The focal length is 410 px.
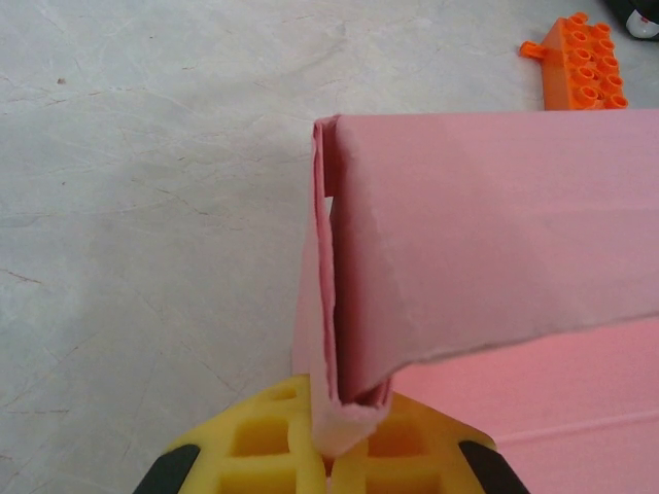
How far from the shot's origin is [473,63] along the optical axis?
236 millimetres

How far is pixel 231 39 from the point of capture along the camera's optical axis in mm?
215

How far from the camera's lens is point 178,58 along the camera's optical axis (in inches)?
7.96

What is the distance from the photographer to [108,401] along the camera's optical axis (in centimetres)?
12.5

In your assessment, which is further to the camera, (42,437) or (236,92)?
(236,92)

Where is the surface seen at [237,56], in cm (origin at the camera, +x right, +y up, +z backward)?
(-4.5, 10.0, -20.9)

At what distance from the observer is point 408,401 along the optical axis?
0.08 m

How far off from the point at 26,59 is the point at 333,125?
0.18 meters

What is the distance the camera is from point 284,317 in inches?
5.76

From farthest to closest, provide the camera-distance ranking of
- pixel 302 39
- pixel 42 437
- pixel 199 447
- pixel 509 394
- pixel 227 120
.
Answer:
pixel 302 39 > pixel 227 120 > pixel 509 394 > pixel 42 437 > pixel 199 447

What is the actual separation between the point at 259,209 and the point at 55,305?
80mm

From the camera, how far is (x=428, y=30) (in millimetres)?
245

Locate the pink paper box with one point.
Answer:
(494, 226)

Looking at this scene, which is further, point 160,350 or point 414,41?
point 414,41

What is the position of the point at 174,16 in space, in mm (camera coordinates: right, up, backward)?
(-81, 125, -217)

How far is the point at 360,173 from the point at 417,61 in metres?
0.18

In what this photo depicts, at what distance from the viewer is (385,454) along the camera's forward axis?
6.9 centimetres

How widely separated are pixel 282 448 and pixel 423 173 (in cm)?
5.7
